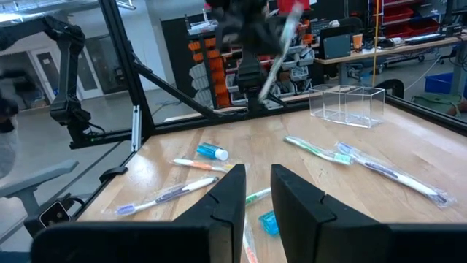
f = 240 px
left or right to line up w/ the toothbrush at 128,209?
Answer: left
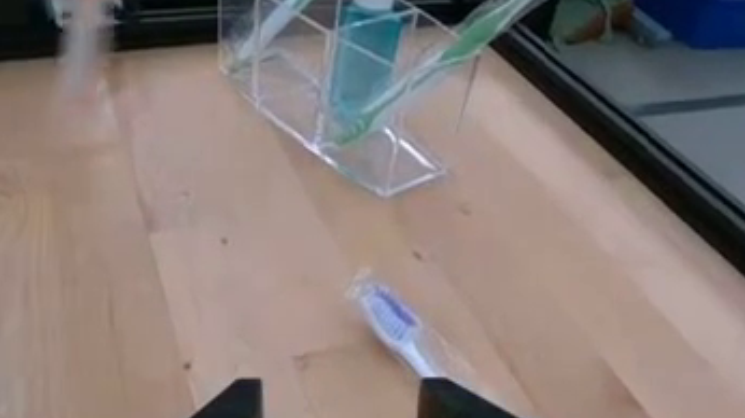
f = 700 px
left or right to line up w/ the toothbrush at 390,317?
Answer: right
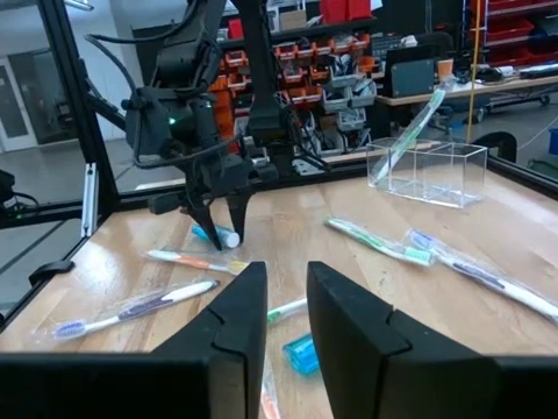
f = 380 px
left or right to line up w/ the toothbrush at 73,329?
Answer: left
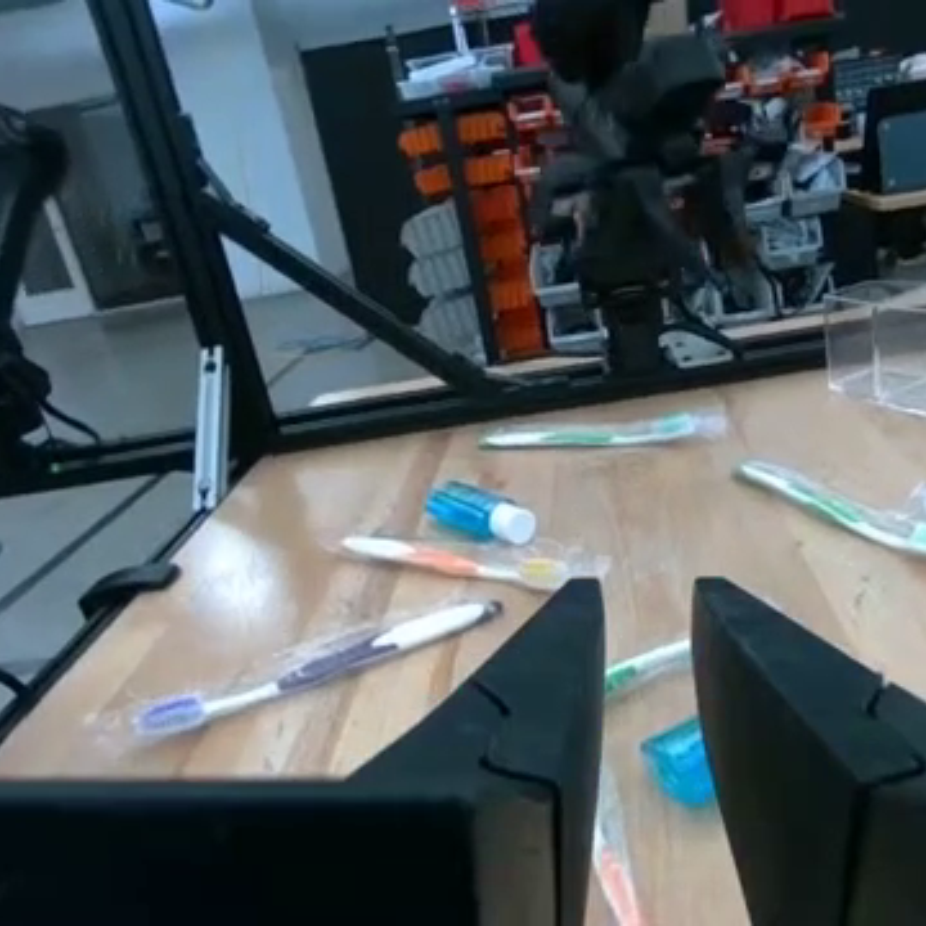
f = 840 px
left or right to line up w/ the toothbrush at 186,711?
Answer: left
